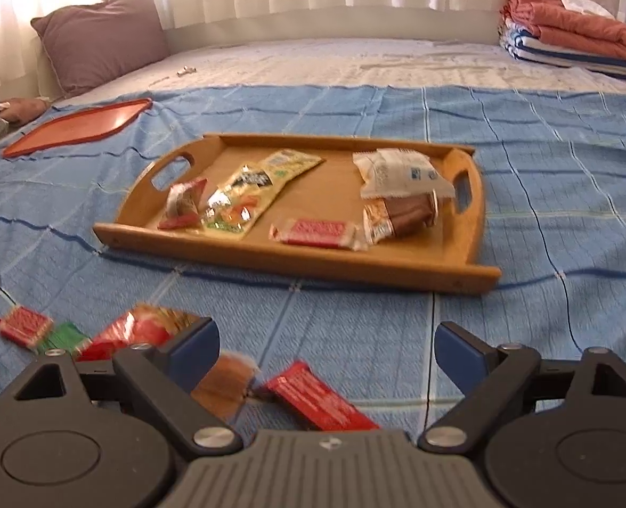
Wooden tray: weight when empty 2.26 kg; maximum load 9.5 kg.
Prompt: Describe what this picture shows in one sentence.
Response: A robot gripper faces a wooden tray holding several packaged snacks on a blue cloth-covered bed, with more packets lying in front of the tray.

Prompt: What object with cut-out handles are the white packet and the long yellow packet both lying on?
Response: Tray

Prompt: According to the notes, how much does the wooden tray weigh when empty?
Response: 2.26 kg

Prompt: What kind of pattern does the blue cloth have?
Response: It has thin light and dark lines crossing to form large checks.

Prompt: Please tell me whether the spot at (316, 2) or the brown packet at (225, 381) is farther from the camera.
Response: spot at (316, 2)

